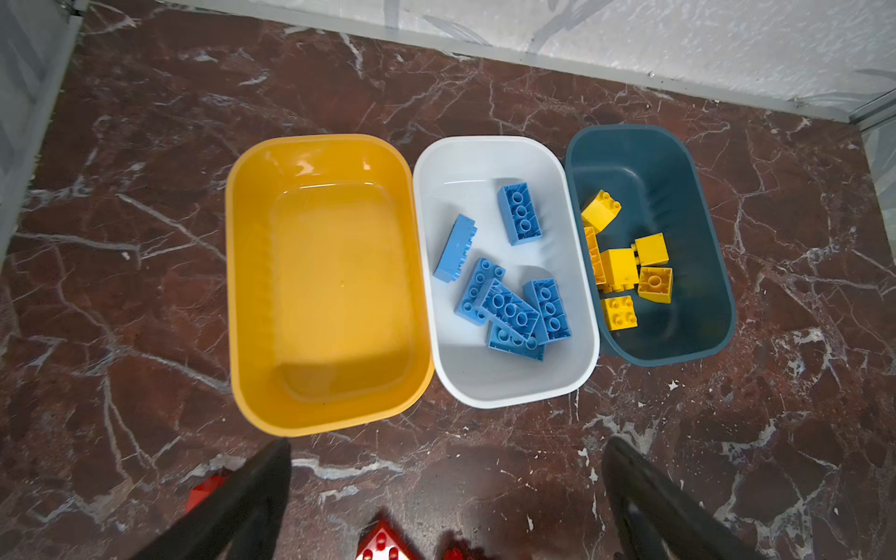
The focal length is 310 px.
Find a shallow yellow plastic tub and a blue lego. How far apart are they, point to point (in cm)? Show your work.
Shallow yellow plastic tub: at (331, 354), depth: about 31.8 cm
Blue lego: at (514, 201), depth: about 37.2 cm
Difference in the image plane: about 25.3 cm
Depth difference = 37.2 - 31.8 = 5.4 cm
Straight-line distance = sqrt(difference in the image plane^2 + depth difference^2) = sqrt(25.3^2 + 5.4^2) = 25.9 cm
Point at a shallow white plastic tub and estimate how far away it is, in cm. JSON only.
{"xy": [462, 171], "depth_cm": 35.9}
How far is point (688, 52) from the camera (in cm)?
46.0
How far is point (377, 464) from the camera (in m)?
0.308
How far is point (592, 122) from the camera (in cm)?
43.3
